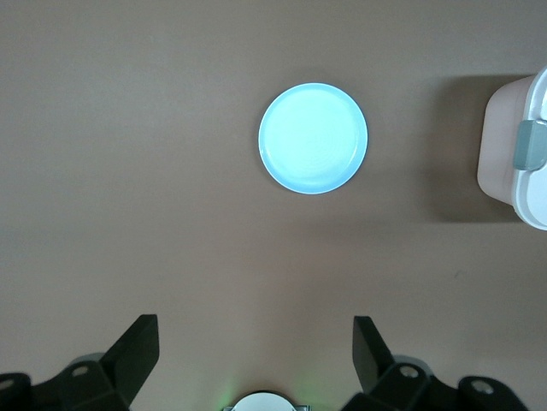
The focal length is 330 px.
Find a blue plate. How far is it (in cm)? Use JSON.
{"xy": [312, 133], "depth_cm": 57.7}
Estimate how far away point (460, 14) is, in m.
0.54
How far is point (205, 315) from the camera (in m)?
0.66
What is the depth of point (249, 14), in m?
0.54
